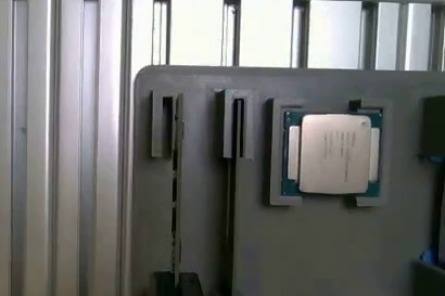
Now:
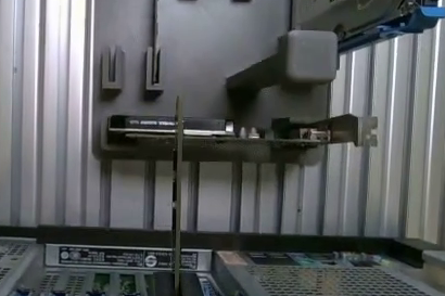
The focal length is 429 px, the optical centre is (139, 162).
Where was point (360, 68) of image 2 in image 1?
out of view
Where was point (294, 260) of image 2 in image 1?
out of view
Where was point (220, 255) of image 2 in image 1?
out of view
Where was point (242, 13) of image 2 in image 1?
[359, 224]
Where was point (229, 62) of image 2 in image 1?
out of view
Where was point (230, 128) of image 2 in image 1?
out of view
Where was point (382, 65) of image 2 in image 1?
out of view
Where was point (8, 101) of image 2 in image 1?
out of view
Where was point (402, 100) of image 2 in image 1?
out of view
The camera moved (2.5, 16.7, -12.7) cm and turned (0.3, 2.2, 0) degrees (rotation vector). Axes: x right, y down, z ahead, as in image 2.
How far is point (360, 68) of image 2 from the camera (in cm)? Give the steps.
In image 1: out of view, so can't triangulate
Depth by eye ≈ 39.1 cm
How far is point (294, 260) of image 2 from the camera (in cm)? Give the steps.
In image 1: out of view, so can't triangulate
Depth by eye ≈ 35.1 cm
